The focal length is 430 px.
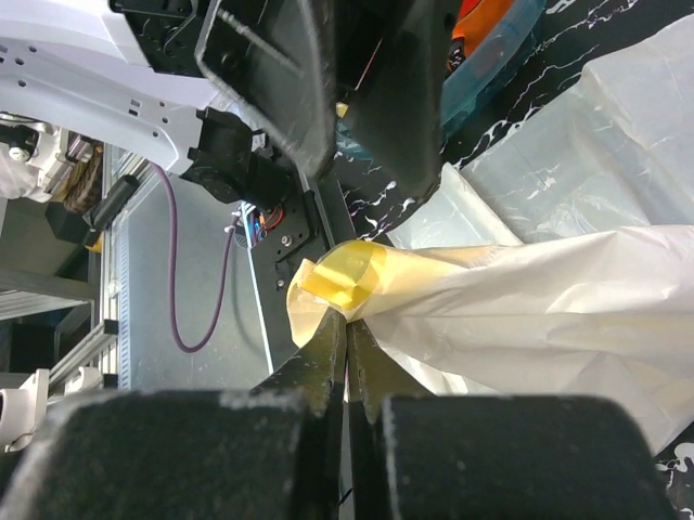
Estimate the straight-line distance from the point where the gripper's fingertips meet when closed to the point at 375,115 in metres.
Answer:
0.099

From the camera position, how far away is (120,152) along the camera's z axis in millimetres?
1023

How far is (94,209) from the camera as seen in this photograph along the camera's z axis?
37.08 inches

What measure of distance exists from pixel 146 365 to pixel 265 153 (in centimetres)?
40.4

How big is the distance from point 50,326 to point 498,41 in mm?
2972

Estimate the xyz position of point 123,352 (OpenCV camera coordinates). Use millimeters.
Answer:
(-414, 160, 765)

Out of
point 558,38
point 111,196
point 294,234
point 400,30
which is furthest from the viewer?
point 111,196

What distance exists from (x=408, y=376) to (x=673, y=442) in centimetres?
28.2

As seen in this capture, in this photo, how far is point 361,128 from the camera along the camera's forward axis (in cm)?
20.1

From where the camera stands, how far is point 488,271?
0.122 m

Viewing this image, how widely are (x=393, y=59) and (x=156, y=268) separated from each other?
0.692 m

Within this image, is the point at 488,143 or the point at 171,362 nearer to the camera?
the point at 488,143

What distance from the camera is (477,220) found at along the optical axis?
0.388 metres

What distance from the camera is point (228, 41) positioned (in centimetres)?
16.9

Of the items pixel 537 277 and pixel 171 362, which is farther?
pixel 171 362

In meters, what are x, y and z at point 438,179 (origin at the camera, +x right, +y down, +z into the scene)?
(0.035, -0.034, 0.168)

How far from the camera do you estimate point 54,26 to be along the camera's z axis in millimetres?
276

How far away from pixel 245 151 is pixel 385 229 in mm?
187

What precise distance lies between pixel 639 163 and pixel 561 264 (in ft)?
0.840

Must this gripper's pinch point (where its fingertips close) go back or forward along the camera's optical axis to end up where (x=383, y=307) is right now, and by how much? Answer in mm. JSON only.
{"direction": "back", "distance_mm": 24}

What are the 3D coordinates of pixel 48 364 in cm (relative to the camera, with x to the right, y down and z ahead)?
(-172.7, 56.9, 239.1)

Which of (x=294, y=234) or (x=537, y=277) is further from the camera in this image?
(x=294, y=234)

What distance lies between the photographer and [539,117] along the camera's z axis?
38.1 cm

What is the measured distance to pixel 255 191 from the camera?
531mm

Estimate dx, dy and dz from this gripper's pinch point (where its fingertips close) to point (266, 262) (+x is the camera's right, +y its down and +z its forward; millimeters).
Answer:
(-111, -22, 416)

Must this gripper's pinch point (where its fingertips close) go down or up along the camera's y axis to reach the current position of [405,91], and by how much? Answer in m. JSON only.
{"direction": "up", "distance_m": 0.093}

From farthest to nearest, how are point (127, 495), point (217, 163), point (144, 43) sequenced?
point (217, 163) → point (144, 43) → point (127, 495)
